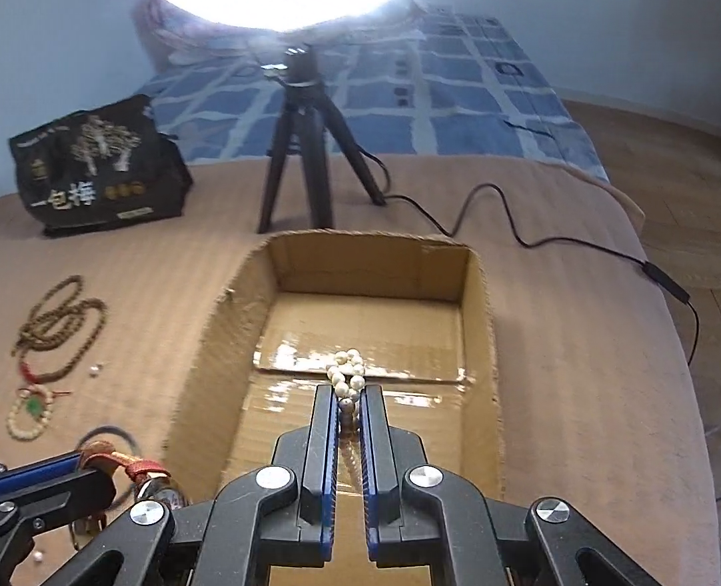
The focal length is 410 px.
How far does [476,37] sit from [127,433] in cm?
115.6

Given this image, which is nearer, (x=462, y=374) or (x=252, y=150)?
(x=462, y=374)

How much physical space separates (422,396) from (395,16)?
928mm

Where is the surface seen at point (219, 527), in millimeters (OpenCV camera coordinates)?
(-25, 42, 62)

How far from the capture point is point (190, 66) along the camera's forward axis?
3.004 feet

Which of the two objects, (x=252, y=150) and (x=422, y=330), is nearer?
(x=422, y=330)

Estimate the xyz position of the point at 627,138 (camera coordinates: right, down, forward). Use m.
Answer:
(0.946, -0.541, 1.150)

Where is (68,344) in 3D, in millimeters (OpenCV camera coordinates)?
(-286, 51, 327)

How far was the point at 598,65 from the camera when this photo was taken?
3.986ft

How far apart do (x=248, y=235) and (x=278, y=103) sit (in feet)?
1.239

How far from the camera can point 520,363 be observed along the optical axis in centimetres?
29.1

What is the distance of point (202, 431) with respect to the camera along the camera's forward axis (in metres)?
0.229

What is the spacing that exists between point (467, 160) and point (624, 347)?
11.20 inches

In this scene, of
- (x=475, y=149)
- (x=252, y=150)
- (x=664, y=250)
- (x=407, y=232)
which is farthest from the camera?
(x=664, y=250)

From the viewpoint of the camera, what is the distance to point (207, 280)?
36.9cm

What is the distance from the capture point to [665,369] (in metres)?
0.274

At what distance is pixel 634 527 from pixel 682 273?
0.812m

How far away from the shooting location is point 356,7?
211 mm

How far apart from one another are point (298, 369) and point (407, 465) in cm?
21.6

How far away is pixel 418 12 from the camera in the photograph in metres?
0.816

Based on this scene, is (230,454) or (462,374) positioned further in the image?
(462,374)

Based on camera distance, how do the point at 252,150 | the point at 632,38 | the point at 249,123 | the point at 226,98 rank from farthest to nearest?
1. the point at 632,38
2. the point at 226,98
3. the point at 249,123
4. the point at 252,150

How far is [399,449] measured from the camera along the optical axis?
90 millimetres
